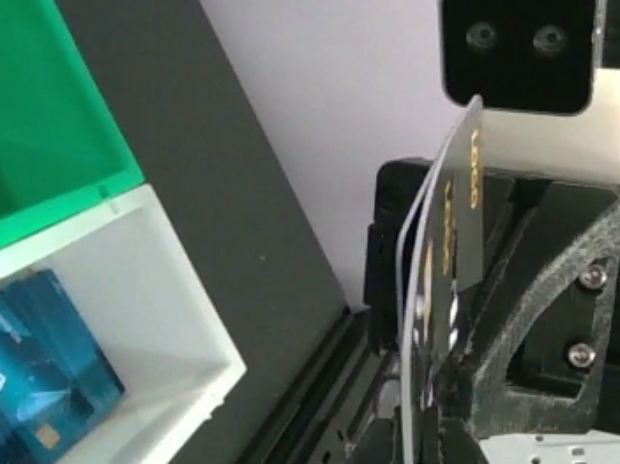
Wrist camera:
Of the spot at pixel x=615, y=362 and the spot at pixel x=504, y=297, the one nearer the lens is the spot at pixel x=504, y=297.
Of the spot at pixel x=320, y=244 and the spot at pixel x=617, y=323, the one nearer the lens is the spot at pixel x=617, y=323.
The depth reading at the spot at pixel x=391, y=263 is 9in.
